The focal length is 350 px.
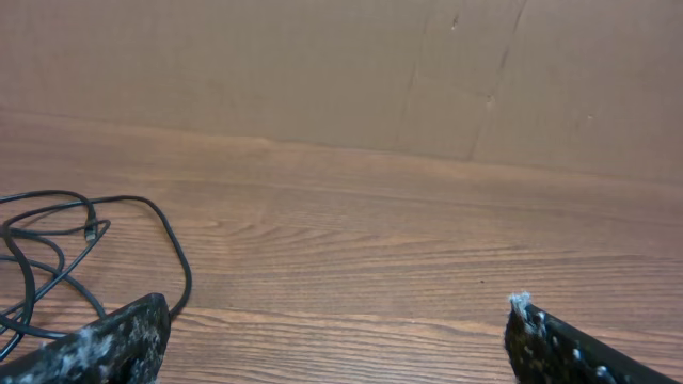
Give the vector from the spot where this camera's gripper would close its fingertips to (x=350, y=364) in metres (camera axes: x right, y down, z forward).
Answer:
(0.007, 0.097, 0.169)

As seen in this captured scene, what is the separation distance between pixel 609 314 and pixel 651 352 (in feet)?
0.14

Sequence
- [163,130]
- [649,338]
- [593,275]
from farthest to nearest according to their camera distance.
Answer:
[163,130] > [593,275] > [649,338]

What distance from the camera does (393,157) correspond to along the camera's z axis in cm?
61.3

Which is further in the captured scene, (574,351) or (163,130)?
(163,130)

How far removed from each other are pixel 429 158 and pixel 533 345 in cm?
57.1

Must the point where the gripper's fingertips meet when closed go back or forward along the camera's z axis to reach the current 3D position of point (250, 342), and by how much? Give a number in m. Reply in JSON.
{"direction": "forward", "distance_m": 0.172}

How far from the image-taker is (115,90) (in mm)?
548

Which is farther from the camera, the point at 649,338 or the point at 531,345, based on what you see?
the point at 649,338

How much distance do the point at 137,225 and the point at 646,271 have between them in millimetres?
598

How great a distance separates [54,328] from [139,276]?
2.62 inches

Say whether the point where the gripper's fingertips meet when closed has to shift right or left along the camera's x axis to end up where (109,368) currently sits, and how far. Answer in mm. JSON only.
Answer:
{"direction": "left", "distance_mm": 48}

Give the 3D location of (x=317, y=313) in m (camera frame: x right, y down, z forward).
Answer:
(-0.022, 0.105, 0.301)

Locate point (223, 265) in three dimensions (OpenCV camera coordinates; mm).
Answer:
(-115, 70, 335)

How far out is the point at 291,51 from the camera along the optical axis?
0.54 metres

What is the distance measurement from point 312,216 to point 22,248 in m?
0.28

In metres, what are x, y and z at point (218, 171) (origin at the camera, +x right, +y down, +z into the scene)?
(-0.175, -0.030, 0.489)

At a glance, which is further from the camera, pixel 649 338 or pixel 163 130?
pixel 163 130

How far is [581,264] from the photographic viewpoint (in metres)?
0.42

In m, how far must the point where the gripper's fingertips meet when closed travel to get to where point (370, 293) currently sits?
0.24

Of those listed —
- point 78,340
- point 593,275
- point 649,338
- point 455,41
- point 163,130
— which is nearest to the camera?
point 78,340

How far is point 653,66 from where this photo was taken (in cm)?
58.2

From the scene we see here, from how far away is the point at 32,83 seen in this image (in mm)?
534

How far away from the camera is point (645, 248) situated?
1.536 ft

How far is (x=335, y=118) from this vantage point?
593 mm

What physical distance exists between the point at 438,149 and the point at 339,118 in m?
0.19

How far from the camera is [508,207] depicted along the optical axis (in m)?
0.52
